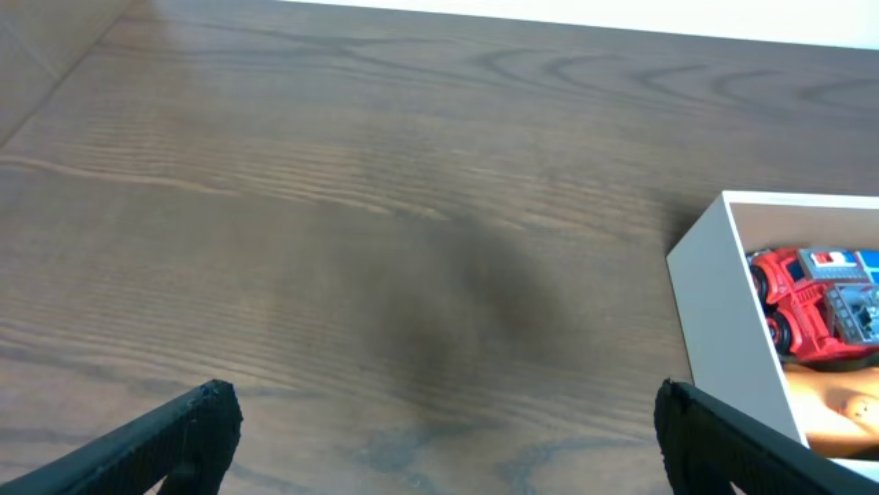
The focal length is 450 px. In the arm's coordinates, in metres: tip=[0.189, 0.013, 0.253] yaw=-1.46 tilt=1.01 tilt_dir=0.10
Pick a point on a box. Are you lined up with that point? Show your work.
Box: at (749, 222)
Spot straight below the gripper: (436, 489)
Error right in the image ≈ 0.247 m
Error up in the image ≈ 0.185 m
Image right, in the arm's axes = (cos(yaw), sin(yaw)) = (cos(-1.46), sin(-1.46)) = (0.111, -0.994)
Image up, in the arm's axes = (-sin(yaw), cos(yaw)) = (0.994, 0.111)
Move = error right · image right + error up · image up = 0.247 · (0.111, -0.994) + 0.185 · (0.994, 0.111) = (0.211, -0.225) m
Goal = tip + move = (0.189, 0.013) + (0.211, -0.225) = (0.400, -0.212) m
Length of the move = √(0.211² + (-0.225)²) = 0.308 m
Lined up (within 0.02 m)? 0.308 ≥ 0.02, so no
